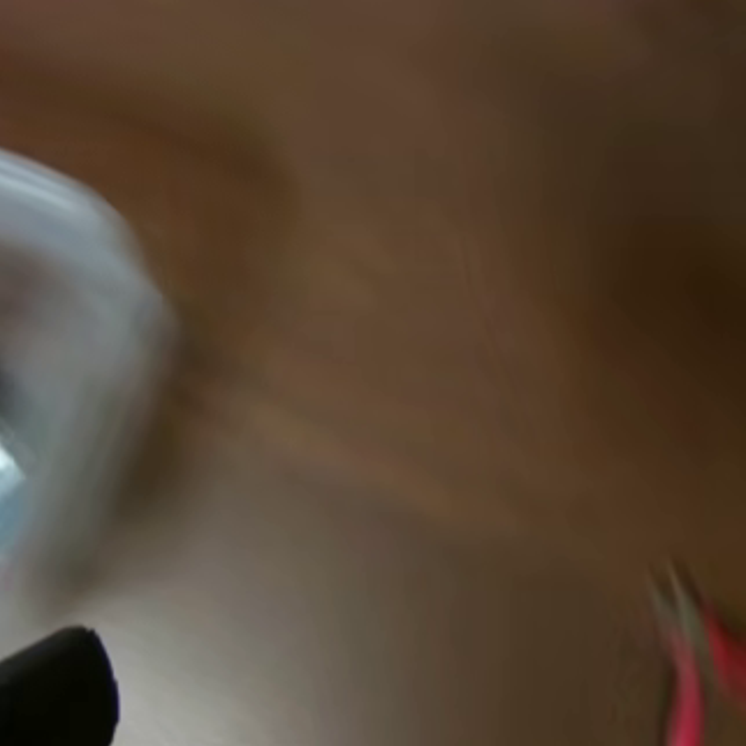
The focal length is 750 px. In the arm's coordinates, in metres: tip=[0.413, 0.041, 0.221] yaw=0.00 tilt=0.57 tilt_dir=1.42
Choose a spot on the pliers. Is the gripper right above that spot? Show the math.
Pliers: at (728, 670)
Where the gripper would land: (401, 565)
Offset right in the image ≈ 0.144 m
Offset up in the image ≈ -0.046 m
Image right, in the arm's axes = (cos(yaw), sin(yaw)) = (cos(0.00), sin(0.00)) = (1.000, 0.000)
Image up, in the arm's axes = (-sin(yaw), cos(yaw)) = (0.000, 1.000)
Move = offset right · image right + offset up · image up = 0.144 · (1.000, 0.000) + (-0.046) · (0.000, 1.000) = (0.144, -0.046) m
Target = tip + move = (0.413, 0.041) + (0.144, -0.046) = (0.557, -0.005) m
Distance to move = √(0.144² + (-0.046)²) = 0.151 m
Lined up (within 0.02 m)? 0.151 ≥ 0.02, so no
